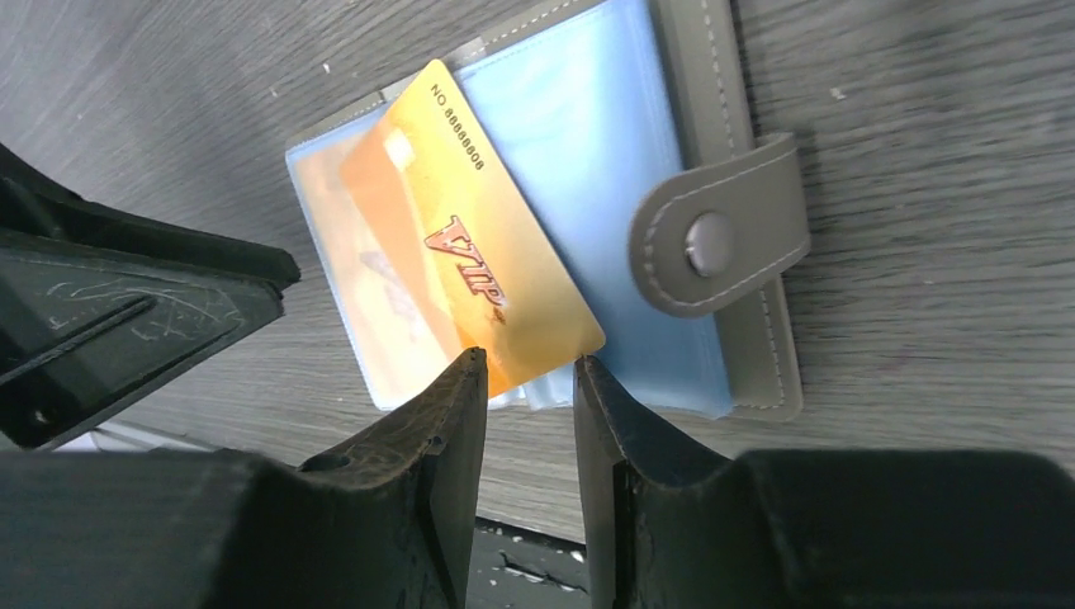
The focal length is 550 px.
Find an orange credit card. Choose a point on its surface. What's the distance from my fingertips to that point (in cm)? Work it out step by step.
Where the fingertips would meet: at (529, 368), depth ≈ 14.9 cm
Orange credit card: at (457, 234), depth ≈ 15.1 cm
Ahead = object depth - fingertip depth = 15.1 - 14.9 = 0.2 cm
Right of the fingertips ≈ -2.0 cm
Down from the fingertips ≈ -3.7 cm
Straight-line distance = sqrt(ahead^2 + right^2 + down^2) = sqrt(0.2^2 + (-2.0)^2 + (-3.7)^2) = 4.2 cm
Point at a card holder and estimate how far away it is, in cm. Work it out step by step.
Location: (583, 79)
Opposite edges: (565, 262), (793, 143)
Span in pixels = sqrt((793 - 565)^2 + (262 - 143)^2) = 257 px
Physical span ≈ 5.8 cm
Distance from the camera = focal length * physical span / span in pixels = 550 * 5.8 / 257 = 12.4 cm
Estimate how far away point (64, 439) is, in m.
0.162
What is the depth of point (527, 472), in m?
0.191
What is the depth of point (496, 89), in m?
0.131
